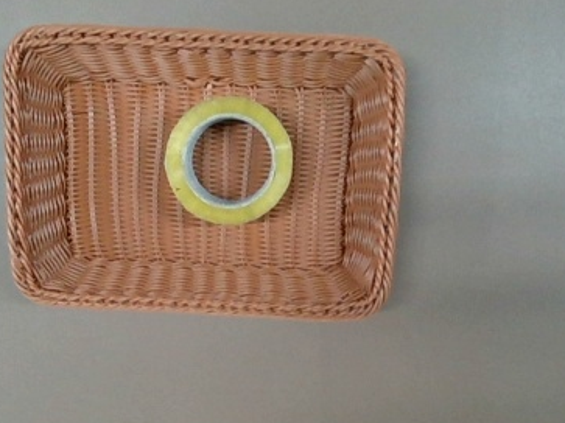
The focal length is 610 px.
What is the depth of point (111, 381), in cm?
63.0
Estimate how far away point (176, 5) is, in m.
0.56
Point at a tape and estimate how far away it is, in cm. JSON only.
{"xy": [215, 111], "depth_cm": 52.7}
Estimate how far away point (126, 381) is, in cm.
62.9
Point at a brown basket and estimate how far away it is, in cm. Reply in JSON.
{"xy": [98, 95], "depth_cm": 57.5}
